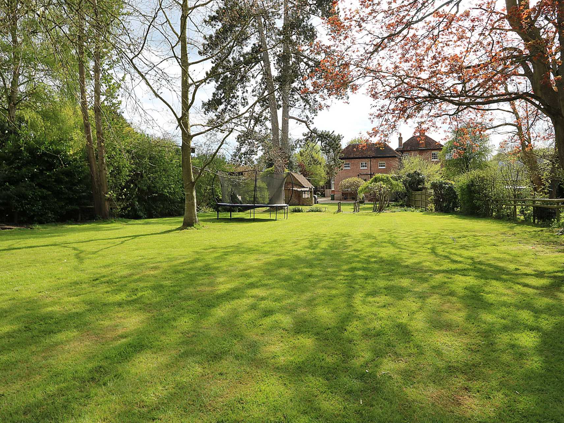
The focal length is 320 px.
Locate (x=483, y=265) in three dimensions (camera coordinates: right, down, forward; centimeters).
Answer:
(309, 83, 487)

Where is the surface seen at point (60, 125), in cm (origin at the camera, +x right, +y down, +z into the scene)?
(-830, -323, 1207)

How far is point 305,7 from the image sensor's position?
10118 millimetres

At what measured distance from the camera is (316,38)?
47.1ft

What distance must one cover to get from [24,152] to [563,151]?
15406mm

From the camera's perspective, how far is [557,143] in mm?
7438

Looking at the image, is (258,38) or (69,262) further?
(258,38)

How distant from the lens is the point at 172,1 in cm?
540

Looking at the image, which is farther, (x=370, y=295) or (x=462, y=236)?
(x=462, y=236)

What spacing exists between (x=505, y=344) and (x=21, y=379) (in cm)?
337

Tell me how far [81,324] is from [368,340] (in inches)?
98.6

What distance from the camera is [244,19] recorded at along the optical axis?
7993 millimetres

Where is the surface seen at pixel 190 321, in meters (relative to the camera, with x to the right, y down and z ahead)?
(-0.83, 0.99, 2.90)

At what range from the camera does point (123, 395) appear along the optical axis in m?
1.89

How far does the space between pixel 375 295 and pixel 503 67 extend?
680 centimetres

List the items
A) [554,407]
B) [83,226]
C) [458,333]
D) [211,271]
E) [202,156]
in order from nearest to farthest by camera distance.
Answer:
[554,407] < [458,333] < [211,271] < [83,226] < [202,156]

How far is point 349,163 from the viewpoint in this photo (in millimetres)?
50718

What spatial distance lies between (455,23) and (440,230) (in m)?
5.55

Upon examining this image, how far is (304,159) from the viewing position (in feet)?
72.6

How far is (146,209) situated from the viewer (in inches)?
611

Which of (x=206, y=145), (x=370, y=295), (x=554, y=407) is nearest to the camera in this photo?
(x=554, y=407)

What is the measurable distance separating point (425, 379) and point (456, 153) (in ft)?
33.3

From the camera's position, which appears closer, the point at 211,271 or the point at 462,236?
the point at 211,271
